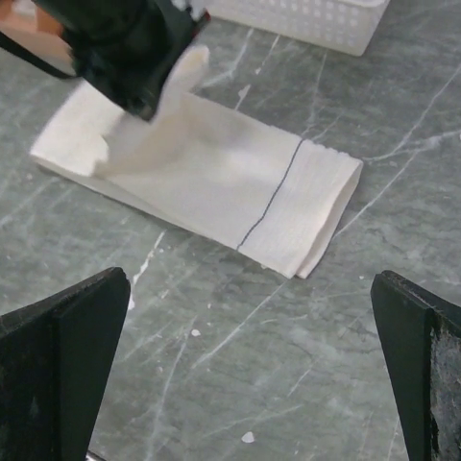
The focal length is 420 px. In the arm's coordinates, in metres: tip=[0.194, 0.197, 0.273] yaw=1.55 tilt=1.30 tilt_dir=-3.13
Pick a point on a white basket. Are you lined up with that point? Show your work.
White basket: pixel (334, 24)
Going straight down, the gripper lands at: (290, 367)
Gap right in the image ≈ 0.064 m
Gap up in the image ≈ 0.379 m
Image right, in the arm's axes = (cos(yaw), sin(yaw)) = (cos(1.55), sin(1.55)) = (0.021, 1.000)
Image up, in the arm's axes = (-sin(yaw), cos(yaw)) = (-1.000, 0.021)
Move = gap right · image right + gap up · image up = 0.064 · (0.021, 1.000) + 0.379 · (-1.000, 0.021) = (-0.378, 0.072) m
Target = tip + move = (0.194, 0.197) + (-0.378, 0.072) = (-0.184, 0.269) m
Distance to move = √((-0.378)² + 0.072²) = 0.385 m
Lined up (within 0.02 m)? 0.385 ≥ 0.02, so no
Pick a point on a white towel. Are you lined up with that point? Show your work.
White towel: pixel (216, 172)
Going straight down, the gripper lands at: (290, 367)
Gap right in the image ≈ -0.079 m
Gap up in the image ≈ 0.212 m
Image right, in the arm's axes = (cos(yaw), sin(yaw)) = (cos(1.55), sin(1.55)) = (0.021, 1.000)
Image up, in the arm's axes = (-sin(yaw), cos(yaw)) = (-1.000, 0.021)
Move = gap right · image right + gap up · image up = -0.079 · (0.021, 1.000) + 0.212 · (-1.000, 0.021) = (-0.214, -0.075) m
Target = tip + move = (0.194, 0.197) + (-0.214, -0.075) = (-0.020, 0.122) m
Distance to move = √((-0.214)² + (-0.075)²) = 0.227 m
Lined up (within 0.02 m)? 0.227 ≥ 0.02, so no
